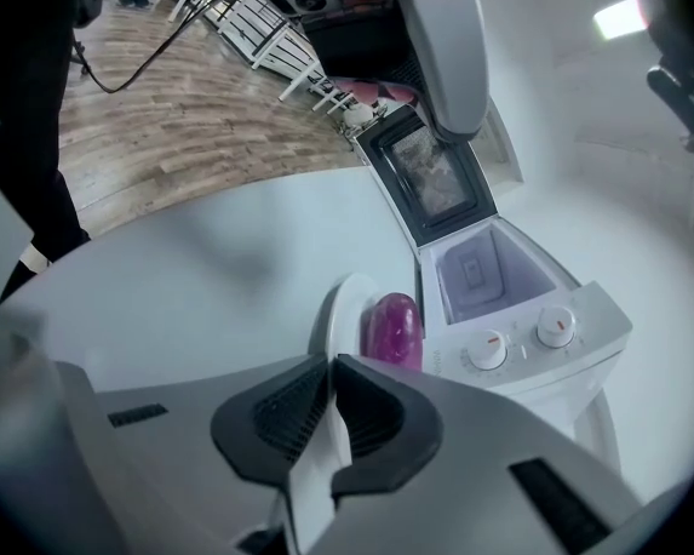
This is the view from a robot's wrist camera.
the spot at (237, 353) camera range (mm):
76
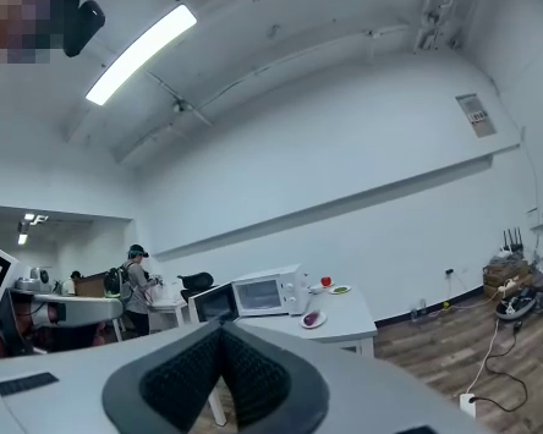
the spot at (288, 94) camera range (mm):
2201
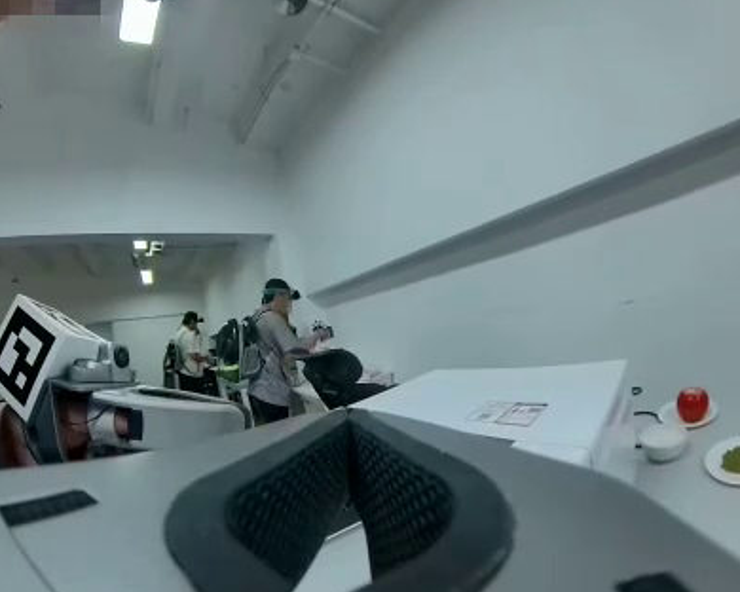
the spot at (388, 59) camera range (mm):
1529
